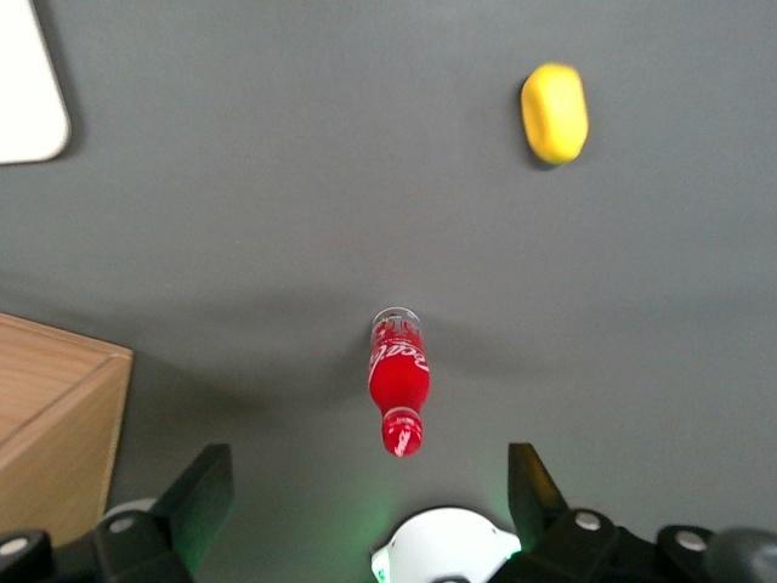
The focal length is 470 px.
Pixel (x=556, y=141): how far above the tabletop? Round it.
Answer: Approx. 3 cm
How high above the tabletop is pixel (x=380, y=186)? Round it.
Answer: Approx. 0 cm
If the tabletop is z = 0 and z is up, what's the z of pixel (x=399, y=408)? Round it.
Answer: Approx. 16 cm
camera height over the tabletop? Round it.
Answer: Approx. 45 cm
